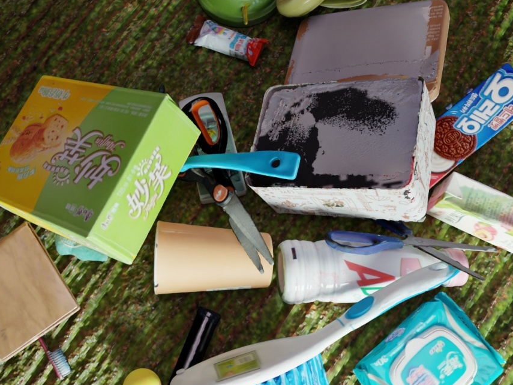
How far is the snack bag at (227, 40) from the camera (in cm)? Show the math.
Edge pixels: (190, 28), (260, 54)
Physical span across the view ~ 9.4 cm
Span in the image = sqrt((260 - 190)**2 + (54 - 28)**2) = 75 px
Focal length ~ 550 px
Distance = focal length * physical span / span in the image = 550 * 9.4 / 75 = 68.9 cm
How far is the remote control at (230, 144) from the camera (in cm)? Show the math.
Edge pixels: (187, 96), (213, 202)
Physical span across the view ~ 13.0 cm
Span in the image = sqrt((213 - 187)**2 + (202 - 96)**2) = 109 px
Distance = focal length * physical span / span in the image = 550 * 13.0 / 109 = 65.6 cm
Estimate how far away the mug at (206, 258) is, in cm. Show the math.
Edge pixels: (153, 266), (272, 266)
Physical span across the view ~ 12.8 cm
Span in the image = 272 - 153 = 119 px
Distance = focal length * physical span / span in the image = 550 * 12.8 / 119 = 59.2 cm
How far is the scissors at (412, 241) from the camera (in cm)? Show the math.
Edge pixels: (326, 243), (479, 274)
Physical span across the view ~ 16.1 cm
Span in the image = sqrt((479 - 326)**2 + (274 - 243)**2) = 156 px
Distance = focal length * physical span / span in the image = 550 * 16.1 / 156 = 56.8 cm
